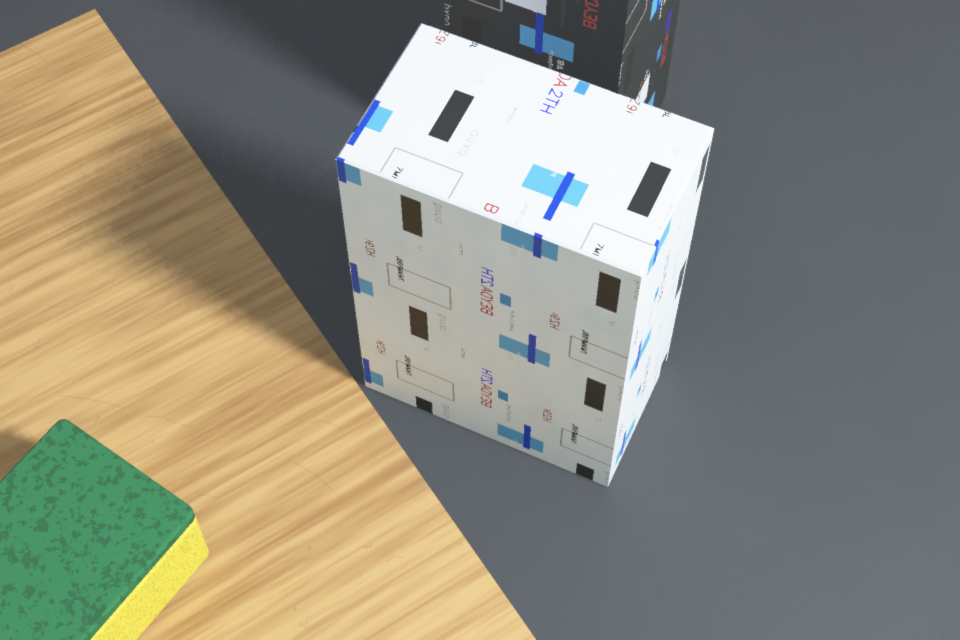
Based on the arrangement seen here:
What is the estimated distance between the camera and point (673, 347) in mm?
640

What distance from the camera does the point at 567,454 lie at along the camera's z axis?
1.972 feet

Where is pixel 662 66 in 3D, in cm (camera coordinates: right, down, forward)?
(7.6, -10.5, 66.8)

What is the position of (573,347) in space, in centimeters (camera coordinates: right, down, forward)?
(3.1, 0.9, 53.3)

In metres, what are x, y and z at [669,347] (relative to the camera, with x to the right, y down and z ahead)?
(0.075, 0.011, 0.640)

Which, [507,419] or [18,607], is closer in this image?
[18,607]

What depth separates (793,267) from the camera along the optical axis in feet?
2.163

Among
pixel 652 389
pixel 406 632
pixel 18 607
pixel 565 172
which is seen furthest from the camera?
pixel 652 389

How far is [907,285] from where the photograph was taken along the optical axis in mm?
655

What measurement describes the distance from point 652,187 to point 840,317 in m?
0.182

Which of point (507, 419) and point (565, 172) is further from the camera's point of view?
point (507, 419)

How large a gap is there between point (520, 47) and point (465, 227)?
0.418ft

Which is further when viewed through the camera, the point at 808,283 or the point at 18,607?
the point at 808,283

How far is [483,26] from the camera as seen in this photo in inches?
23.72

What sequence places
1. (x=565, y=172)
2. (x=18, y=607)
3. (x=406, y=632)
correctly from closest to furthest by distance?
1. (x=565, y=172)
2. (x=18, y=607)
3. (x=406, y=632)

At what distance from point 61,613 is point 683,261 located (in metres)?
0.245

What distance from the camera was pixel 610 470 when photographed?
1.956 feet

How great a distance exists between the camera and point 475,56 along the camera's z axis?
521 mm

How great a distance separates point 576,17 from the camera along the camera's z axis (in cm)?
57.5

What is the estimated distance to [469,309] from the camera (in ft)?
1.781

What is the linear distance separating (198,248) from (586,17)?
0.640ft

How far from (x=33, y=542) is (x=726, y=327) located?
278mm

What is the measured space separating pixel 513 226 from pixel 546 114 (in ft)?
0.143
